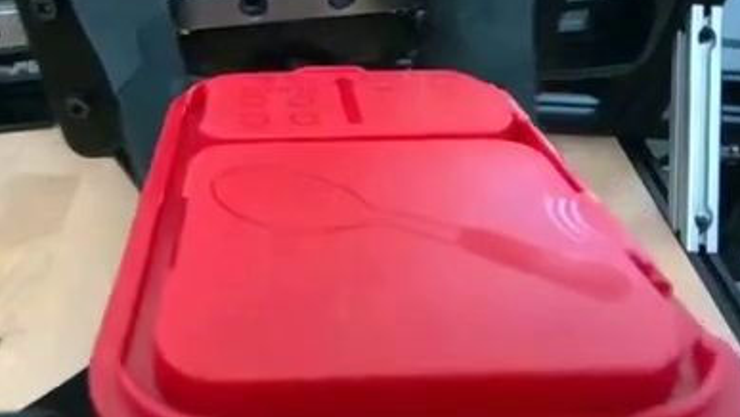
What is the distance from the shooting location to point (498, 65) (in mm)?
123

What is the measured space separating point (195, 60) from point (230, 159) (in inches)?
3.36

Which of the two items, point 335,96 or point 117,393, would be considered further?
point 335,96

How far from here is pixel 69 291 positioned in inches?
12.28

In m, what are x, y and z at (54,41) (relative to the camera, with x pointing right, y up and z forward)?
(-0.064, 0.034, 0.117)

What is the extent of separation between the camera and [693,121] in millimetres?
412

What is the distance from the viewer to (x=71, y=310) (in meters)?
0.304

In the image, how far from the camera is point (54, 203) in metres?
0.354

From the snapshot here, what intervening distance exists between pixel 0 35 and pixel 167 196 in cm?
9.6

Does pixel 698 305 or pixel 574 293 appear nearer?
pixel 574 293

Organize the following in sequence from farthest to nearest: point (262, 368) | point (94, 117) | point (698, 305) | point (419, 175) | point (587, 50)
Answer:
point (698, 305) > point (587, 50) > point (94, 117) > point (419, 175) > point (262, 368)

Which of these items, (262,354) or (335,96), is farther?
(335,96)

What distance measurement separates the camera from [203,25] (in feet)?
0.439

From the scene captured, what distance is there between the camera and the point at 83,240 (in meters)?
0.337

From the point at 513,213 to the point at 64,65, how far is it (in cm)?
10.2

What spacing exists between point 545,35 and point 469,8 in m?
0.029

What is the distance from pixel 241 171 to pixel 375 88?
25mm

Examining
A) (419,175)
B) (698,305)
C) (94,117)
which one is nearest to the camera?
(419,175)

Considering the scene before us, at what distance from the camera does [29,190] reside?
1.177ft

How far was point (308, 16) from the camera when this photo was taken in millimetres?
137

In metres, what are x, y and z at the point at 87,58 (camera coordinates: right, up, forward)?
(-0.059, 0.031, 0.120)

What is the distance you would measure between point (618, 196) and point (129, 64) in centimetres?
38.4

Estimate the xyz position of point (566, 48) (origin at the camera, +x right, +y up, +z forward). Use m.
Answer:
(0.049, 0.041, 0.164)
